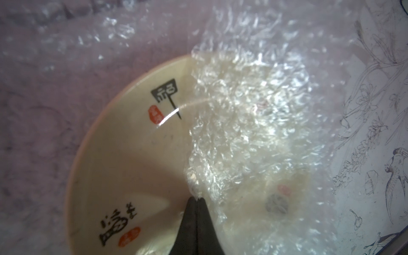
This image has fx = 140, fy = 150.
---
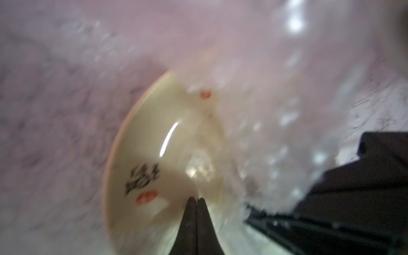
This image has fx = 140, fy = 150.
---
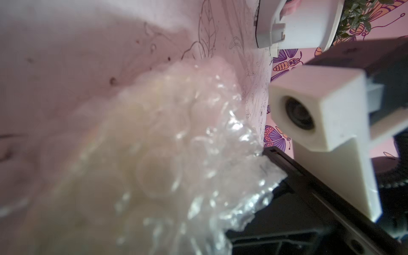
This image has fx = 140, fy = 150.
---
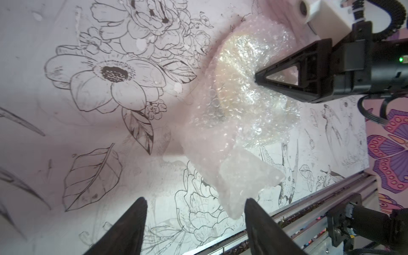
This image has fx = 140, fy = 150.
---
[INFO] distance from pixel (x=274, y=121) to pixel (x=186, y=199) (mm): 161
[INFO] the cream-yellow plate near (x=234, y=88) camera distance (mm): 188
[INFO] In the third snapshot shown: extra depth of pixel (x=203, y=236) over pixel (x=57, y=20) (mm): 21
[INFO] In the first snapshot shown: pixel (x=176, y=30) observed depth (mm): 78
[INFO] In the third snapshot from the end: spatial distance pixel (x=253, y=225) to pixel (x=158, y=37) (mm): 126
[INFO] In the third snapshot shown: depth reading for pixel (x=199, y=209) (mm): 65
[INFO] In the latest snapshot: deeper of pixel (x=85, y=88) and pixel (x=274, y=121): pixel (x=274, y=121)
